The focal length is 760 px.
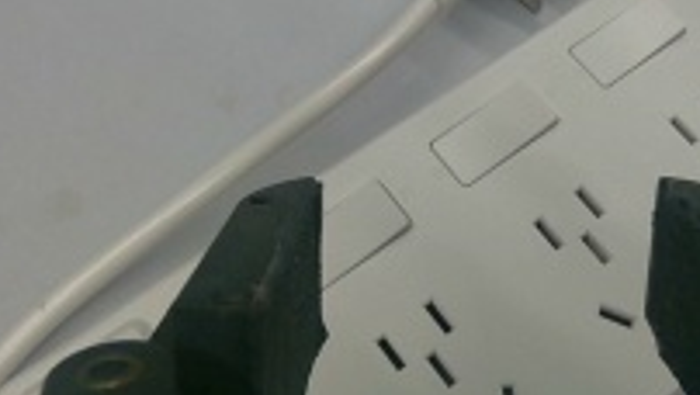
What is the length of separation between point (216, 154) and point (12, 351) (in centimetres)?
6.7

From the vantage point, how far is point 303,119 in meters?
0.19

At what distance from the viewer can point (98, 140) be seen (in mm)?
205

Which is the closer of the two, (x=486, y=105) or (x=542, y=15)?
(x=486, y=105)

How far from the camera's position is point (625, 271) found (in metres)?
0.16

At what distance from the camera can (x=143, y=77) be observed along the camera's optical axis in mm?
212

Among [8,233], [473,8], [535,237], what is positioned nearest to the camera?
[535,237]

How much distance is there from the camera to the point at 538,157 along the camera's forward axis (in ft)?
0.57

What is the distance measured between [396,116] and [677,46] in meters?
0.07

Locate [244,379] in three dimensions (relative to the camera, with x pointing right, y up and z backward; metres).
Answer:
(-0.010, -0.018, -0.074)

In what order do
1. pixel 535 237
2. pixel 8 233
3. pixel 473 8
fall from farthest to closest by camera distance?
pixel 473 8
pixel 8 233
pixel 535 237

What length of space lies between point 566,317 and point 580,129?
0.149 ft

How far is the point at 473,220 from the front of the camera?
168mm

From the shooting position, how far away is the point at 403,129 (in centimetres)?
17.7

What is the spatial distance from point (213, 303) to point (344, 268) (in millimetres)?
92

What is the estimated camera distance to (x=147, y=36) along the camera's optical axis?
217mm

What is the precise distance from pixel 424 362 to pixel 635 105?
0.264 ft

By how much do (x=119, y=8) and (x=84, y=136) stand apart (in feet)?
0.13

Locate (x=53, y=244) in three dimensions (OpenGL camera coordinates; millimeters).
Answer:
(-73, -12, -196)

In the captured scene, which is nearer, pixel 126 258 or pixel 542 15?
pixel 126 258

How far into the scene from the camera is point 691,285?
0.09 metres

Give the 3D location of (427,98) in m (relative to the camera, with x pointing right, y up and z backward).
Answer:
(0.022, 0.027, -0.207)

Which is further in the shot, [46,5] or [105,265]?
[46,5]
